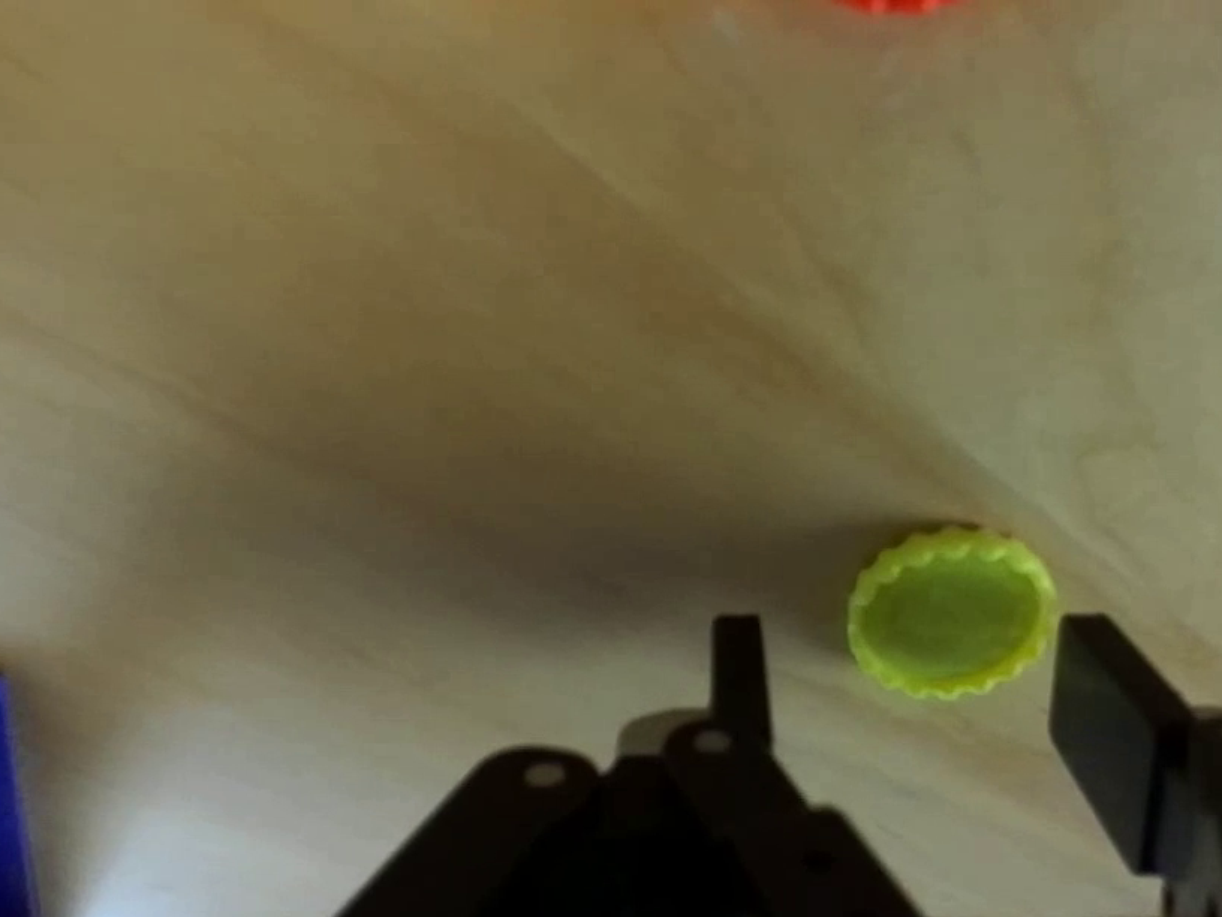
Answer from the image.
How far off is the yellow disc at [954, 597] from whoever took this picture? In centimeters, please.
It's 16.6 centimeters away.
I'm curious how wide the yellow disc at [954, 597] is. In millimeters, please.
Around 32 millimeters, I'd say.
